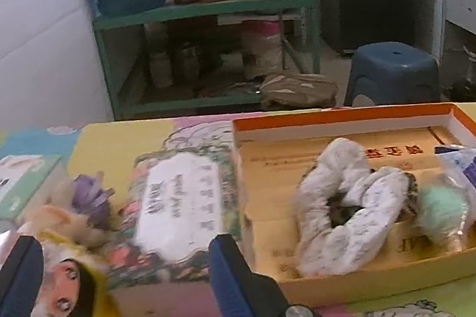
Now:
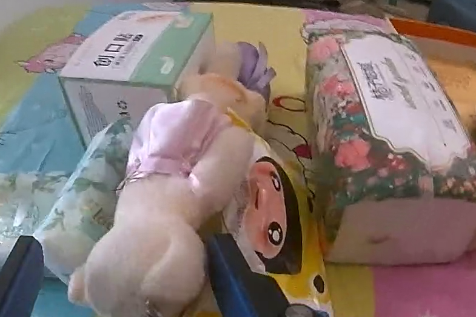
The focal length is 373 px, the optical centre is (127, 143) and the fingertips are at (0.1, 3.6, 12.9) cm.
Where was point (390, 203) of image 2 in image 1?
[139, 288]
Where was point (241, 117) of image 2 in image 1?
[60, 234]
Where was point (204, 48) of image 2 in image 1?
[51, 184]
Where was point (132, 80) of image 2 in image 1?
out of view
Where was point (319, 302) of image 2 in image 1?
out of view
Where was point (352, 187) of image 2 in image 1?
[111, 279]
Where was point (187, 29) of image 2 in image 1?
[36, 172]
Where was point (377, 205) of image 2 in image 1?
[130, 290]
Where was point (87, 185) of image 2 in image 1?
out of view
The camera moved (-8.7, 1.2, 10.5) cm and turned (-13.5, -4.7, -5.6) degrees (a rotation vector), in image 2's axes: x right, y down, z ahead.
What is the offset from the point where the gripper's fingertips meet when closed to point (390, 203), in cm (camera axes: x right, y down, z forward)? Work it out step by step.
In image 1: (139, 288)
Lens distortion: too large to triangulate
Estimated depth ≈ 12.1 cm
Right of the camera ≈ 10.5 cm
Down from the camera ≈ 2.4 cm
Offset = (right, down, depth) − fingertips = (10.5, 2.4, 12.1) − (0.1, 3.6, 12.9) = (10.4, -1.2, -0.8) cm
Would the fingertips close on that exact spot? no
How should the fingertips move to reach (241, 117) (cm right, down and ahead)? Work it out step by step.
In image 1: (60, 234)
Lens distortion: small
Corrected for the turn = (60, 234) rotated by (13.5, 4.7, 5.6) degrees = (89, 139)
Shift in x = 89 − 241 = -152 px
Pixels from centre = 89 − 127 = -38 px
Depth = (focal length × move right − pixels from centre × move ahead) ÷ shift = (373 × (-8.7) − (-38) × 10.5) ÷ (-152) = (-3245.1 − (-399)) ÷ (-152) = -2846.1 ÷ (-152) = 18.7 cm
Right of the camera ≈ 6.0 cm
Down from the camera ≈ -1.4 cm
Offset = (right, down, depth) − fingertips = (6.0, -1.4, 18.7) − (0.1, 3.6, 12.9) = (5.9, -5.0, 5.8) cm
Would the fingertips close on that exact spot? no
